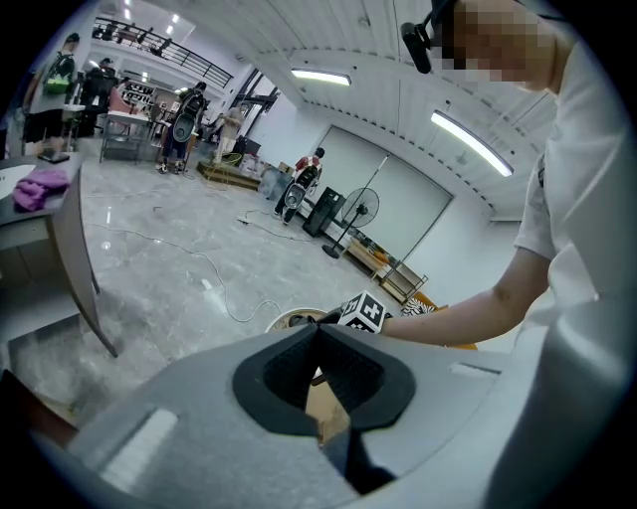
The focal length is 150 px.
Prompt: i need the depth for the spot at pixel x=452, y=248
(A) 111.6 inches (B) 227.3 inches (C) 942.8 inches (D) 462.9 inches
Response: A

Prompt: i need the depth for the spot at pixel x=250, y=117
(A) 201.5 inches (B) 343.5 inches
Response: A

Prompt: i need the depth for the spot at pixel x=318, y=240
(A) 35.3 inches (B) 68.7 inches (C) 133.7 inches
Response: C

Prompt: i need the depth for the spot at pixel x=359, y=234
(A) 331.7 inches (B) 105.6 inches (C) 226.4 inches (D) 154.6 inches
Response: D

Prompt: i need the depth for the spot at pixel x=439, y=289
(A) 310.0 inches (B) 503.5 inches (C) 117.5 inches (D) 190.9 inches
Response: C

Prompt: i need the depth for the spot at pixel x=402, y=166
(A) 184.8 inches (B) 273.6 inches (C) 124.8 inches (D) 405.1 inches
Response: C

